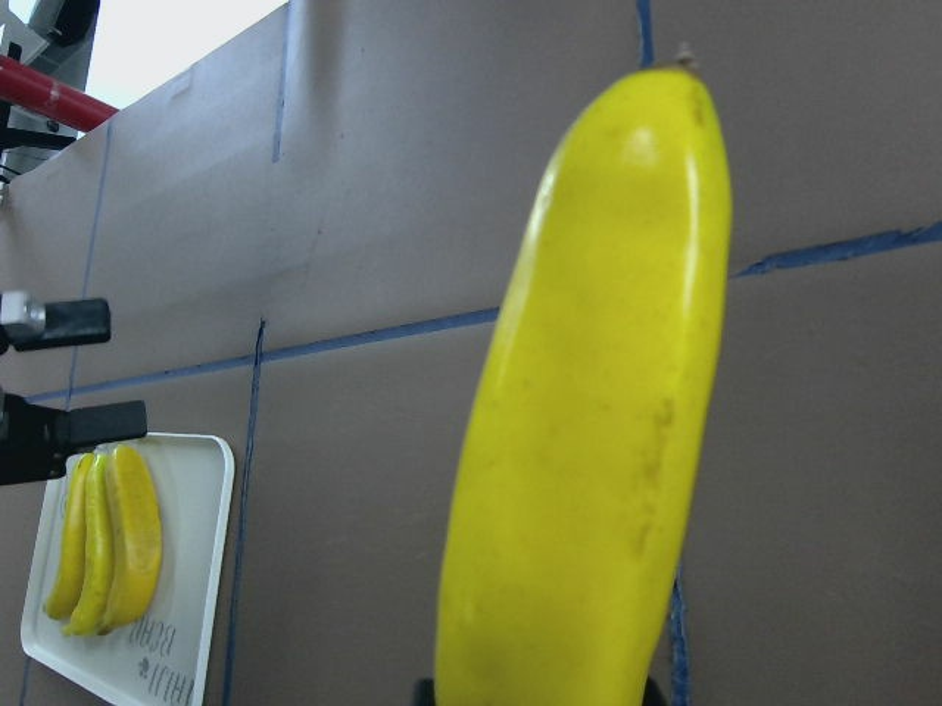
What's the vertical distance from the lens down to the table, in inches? 15.0
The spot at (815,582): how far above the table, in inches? 0.0
